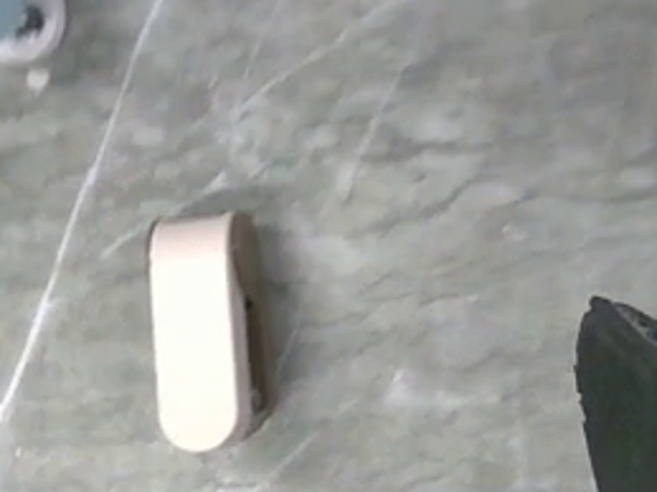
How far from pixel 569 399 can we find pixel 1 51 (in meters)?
0.196

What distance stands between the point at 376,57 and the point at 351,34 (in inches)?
0.40

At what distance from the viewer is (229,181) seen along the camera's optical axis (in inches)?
12.92

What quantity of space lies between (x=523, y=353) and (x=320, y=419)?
0.062 meters

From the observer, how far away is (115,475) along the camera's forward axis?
0.336 meters

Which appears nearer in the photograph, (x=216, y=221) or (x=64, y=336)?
(x=216, y=221)

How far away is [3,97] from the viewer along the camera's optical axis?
0.338 meters

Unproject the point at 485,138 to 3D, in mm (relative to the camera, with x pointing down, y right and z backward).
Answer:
(-31, 45, -317)

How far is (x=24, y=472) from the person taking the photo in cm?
34.0

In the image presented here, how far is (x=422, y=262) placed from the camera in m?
0.320

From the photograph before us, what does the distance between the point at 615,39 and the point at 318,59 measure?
0.279 feet

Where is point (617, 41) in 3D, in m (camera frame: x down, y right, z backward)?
(-0.058, 0.082, -0.311)

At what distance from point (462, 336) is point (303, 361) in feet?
0.155

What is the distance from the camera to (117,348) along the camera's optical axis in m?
0.335

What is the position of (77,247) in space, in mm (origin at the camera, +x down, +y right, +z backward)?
(0, -77, -336)

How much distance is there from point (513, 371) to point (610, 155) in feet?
0.220

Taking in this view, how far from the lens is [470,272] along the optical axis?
0.319 metres

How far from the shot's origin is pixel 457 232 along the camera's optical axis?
31.9 centimetres

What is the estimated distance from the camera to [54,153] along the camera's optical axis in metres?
0.336
